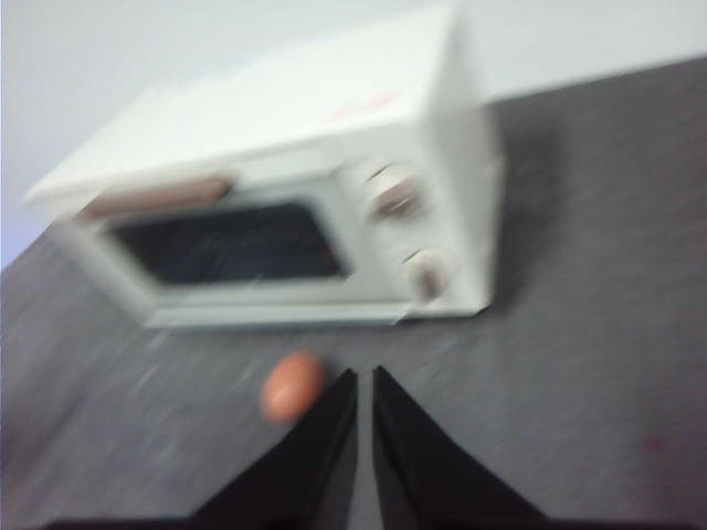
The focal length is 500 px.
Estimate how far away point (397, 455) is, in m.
0.082
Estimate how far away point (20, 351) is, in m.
0.630
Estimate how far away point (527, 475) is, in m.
0.315
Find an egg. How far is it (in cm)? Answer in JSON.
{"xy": [294, 387], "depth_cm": 38.9}
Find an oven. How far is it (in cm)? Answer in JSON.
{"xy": [333, 122], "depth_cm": 31.3}
